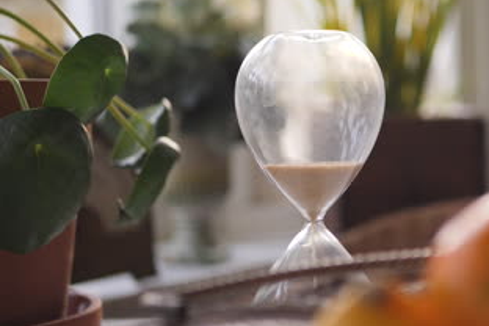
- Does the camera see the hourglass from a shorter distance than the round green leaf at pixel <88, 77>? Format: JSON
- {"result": false}
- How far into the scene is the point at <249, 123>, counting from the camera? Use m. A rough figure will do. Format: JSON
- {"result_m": 0.77}
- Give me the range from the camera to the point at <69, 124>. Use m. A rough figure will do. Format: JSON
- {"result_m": 0.67}
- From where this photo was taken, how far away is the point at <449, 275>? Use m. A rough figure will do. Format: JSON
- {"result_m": 0.49}
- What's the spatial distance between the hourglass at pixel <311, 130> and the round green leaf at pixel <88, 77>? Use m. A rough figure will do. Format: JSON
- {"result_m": 0.14}
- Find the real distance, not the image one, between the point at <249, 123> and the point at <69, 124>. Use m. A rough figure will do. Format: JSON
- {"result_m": 0.13}
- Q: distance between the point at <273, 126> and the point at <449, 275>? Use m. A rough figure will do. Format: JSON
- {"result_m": 0.29}
